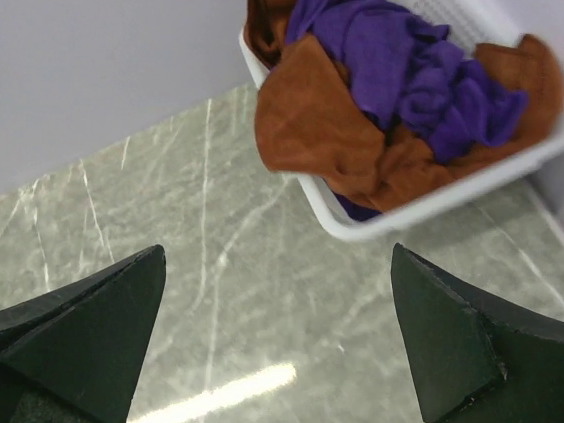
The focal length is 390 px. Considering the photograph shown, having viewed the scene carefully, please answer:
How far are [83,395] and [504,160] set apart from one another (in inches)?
15.38

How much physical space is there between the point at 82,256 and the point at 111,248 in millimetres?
50

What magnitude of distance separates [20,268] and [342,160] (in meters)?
0.526

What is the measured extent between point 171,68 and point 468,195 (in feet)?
1.423

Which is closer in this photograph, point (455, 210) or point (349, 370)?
point (349, 370)

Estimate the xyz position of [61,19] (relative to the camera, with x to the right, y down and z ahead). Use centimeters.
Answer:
(-25.9, -22.6, 46.1)

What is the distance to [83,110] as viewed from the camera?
581 millimetres

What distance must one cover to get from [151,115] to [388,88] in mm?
402

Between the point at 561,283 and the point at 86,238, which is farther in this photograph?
the point at 86,238

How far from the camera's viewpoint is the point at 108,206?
0.604 metres

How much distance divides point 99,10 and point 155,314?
459 mm

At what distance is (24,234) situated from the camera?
630 millimetres

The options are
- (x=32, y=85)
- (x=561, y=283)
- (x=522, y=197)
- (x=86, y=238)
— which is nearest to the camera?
(x=561, y=283)

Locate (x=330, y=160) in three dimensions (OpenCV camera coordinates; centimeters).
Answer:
(4.8, -5.1, 38.9)

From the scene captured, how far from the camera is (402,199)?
0.407 metres

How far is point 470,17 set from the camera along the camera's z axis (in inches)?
17.26

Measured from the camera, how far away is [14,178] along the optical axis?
2.161 feet

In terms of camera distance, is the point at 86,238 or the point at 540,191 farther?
the point at 86,238

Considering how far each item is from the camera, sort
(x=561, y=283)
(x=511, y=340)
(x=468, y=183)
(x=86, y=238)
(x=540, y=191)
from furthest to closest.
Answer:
(x=86, y=238) → (x=540, y=191) → (x=561, y=283) → (x=468, y=183) → (x=511, y=340)

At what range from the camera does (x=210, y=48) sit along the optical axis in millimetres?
553

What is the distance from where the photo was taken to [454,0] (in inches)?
17.85

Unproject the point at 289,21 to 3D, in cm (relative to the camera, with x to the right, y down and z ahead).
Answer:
(0.9, -22.2, 45.6)

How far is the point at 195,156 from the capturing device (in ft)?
1.946
